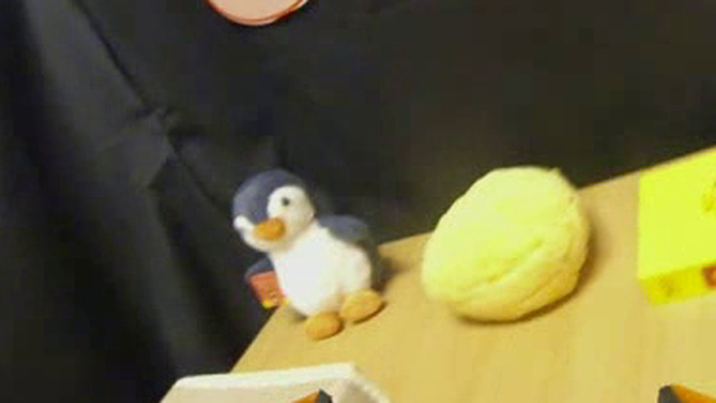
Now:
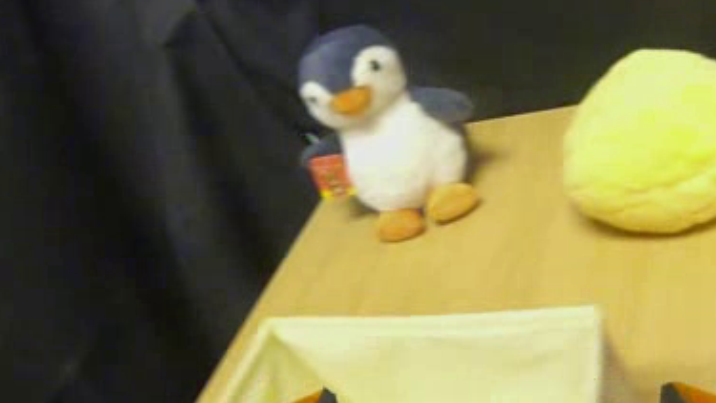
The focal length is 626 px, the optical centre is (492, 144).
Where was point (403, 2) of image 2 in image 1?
[341, 144]
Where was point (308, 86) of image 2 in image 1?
[238, 219]
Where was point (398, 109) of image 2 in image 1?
[309, 234]
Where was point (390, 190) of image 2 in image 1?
[312, 298]
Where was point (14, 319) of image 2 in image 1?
out of view
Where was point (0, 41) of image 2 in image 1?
[8, 178]
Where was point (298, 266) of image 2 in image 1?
[250, 365]
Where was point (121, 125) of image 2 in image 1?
[114, 252]
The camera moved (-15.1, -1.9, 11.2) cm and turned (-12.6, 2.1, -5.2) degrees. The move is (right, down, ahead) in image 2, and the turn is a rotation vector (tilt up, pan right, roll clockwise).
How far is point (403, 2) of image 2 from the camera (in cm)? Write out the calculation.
Match in image 1: (341, 144)
Lens distortion: too large to triangulate
Estimated depth: about 82.6 cm
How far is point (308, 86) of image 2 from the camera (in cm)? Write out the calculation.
Match in image 1: (238, 219)
Lens distortion: too large to triangulate
Estimated depth: about 54.9 cm
